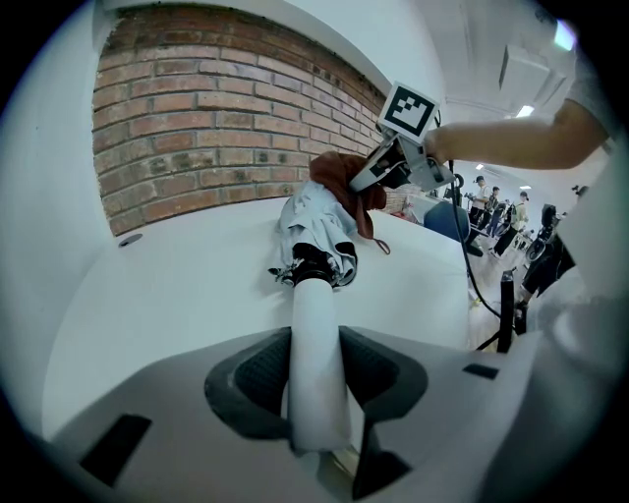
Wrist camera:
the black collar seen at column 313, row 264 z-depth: 13 cm
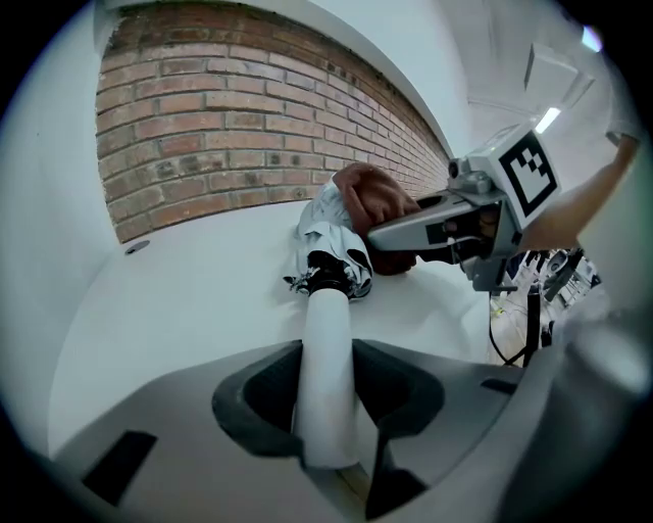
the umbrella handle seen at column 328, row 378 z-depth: 7 cm
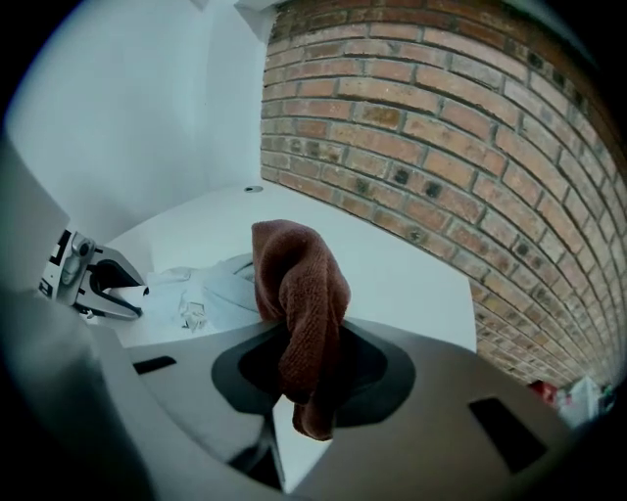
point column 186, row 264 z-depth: 23 cm
